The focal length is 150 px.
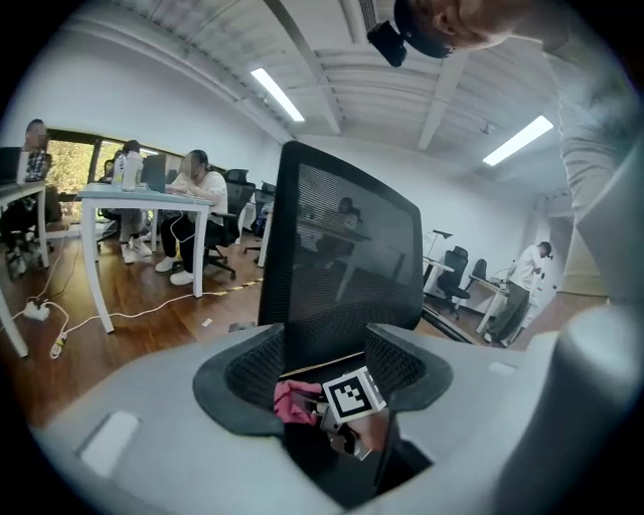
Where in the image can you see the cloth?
(295, 399)

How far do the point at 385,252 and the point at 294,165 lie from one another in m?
0.28

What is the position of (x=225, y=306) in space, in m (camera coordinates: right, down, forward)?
(-0.736, 0.405, 0.994)

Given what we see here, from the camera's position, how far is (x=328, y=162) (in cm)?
28.7

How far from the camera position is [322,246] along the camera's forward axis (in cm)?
26.6

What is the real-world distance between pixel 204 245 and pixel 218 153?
2513 millimetres

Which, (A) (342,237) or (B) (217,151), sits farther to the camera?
(B) (217,151)

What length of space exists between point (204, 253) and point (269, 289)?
5.018ft

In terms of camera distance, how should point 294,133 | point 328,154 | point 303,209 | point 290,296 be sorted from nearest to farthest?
1. point 290,296
2. point 303,209
3. point 328,154
4. point 294,133

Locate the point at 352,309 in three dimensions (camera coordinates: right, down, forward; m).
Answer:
(0.061, 0.120, 0.305)

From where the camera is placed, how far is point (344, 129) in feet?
8.19

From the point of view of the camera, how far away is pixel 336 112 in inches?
82.40

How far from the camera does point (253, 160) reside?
306.1cm

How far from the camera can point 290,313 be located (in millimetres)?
215

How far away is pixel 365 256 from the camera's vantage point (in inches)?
12.90

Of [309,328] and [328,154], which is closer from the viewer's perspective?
[309,328]

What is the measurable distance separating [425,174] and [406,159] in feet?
1.42

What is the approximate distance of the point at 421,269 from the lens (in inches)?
16.52
